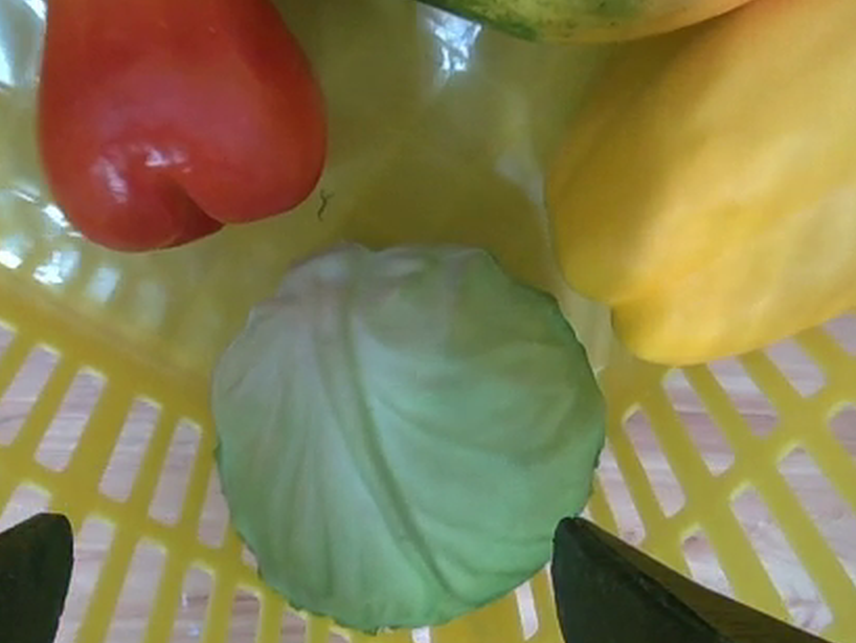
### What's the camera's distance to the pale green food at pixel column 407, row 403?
172 millimeters

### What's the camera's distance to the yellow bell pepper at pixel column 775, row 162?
149 millimeters

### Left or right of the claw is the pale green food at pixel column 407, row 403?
right

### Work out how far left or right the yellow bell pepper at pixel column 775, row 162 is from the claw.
86 millimeters to the right

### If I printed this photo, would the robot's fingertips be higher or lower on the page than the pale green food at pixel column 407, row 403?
lower

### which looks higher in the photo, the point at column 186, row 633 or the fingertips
the fingertips

